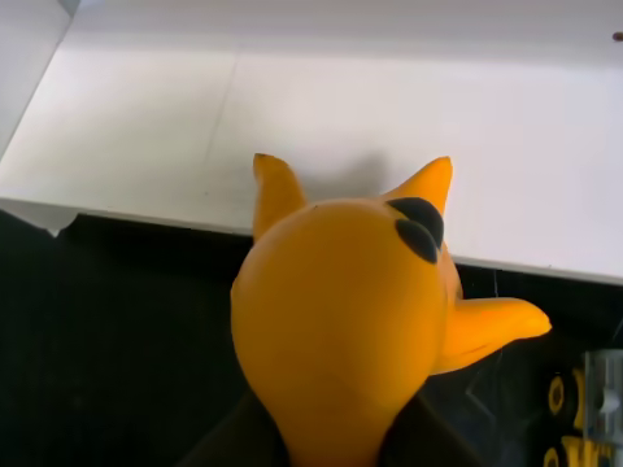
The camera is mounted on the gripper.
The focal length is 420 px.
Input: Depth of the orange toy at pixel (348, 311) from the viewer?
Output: 2.6 inches.
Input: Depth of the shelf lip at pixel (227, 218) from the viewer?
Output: 10.2 inches.
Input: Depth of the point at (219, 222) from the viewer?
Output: 10.2 inches.
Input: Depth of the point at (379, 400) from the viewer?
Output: 2.6 inches.
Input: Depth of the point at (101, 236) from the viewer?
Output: 14.9 inches.
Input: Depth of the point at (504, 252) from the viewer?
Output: 8.9 inches.
